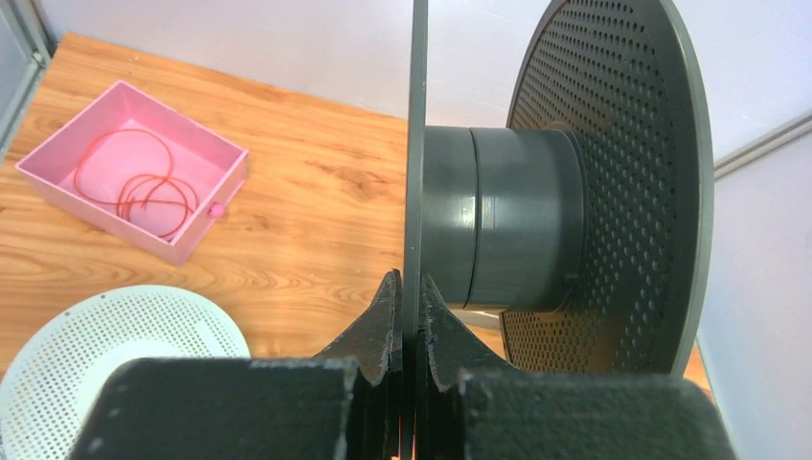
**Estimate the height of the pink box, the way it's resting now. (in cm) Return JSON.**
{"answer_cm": 7.6}

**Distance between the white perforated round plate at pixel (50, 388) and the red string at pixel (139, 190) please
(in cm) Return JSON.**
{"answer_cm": 24.2}

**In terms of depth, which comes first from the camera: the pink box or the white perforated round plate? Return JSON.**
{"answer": "white perforated round plate"}

